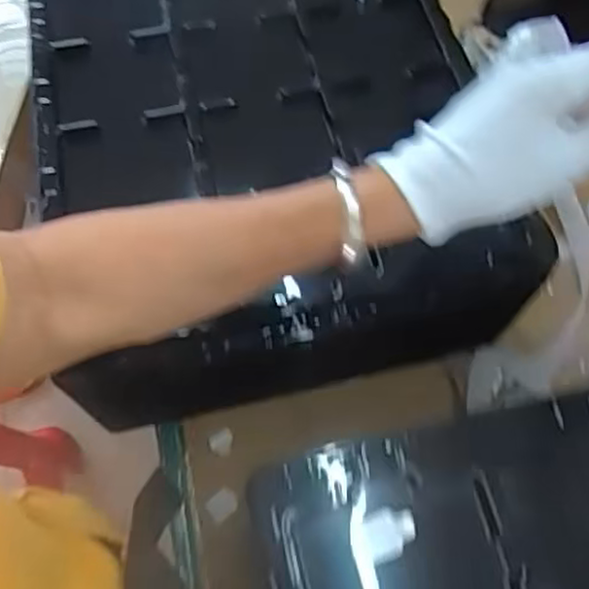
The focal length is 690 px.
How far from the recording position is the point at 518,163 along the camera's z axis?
325 mm

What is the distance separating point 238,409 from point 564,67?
1.187 ft

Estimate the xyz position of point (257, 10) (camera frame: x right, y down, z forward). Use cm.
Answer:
(-3.1, -23.5, 54.0)

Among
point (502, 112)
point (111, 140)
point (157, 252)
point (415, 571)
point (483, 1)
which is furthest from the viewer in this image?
point (483, 1)

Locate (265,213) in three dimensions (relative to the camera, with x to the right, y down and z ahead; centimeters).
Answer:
(-1.5, -4.3, 35.0)

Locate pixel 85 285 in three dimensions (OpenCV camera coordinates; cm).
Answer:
(-10.7, -0.7, 35.2)

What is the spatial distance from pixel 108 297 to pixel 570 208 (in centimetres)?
38.1

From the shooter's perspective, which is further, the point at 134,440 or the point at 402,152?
the point at 134,440

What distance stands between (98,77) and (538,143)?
0.35 meters

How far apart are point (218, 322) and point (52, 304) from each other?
0.12 m

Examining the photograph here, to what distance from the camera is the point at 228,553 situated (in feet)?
1.79

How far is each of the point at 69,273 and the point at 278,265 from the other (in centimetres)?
10.7

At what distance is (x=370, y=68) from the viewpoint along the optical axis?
1.730ft

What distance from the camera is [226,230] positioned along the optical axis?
35.2 centimetres

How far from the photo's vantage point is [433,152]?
33.1cm

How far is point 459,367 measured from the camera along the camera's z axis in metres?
0.59

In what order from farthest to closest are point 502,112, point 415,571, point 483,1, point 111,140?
point 483,1 > point 111,140 > point 415,571 > point 502,112

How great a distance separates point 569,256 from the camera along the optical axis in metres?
0.57

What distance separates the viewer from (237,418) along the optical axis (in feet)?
1.87

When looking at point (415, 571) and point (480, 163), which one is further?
point (415, 571)

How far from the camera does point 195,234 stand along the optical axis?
1.161 feet

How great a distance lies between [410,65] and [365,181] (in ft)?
0.75

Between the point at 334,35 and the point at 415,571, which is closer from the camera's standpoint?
the point at 415,571
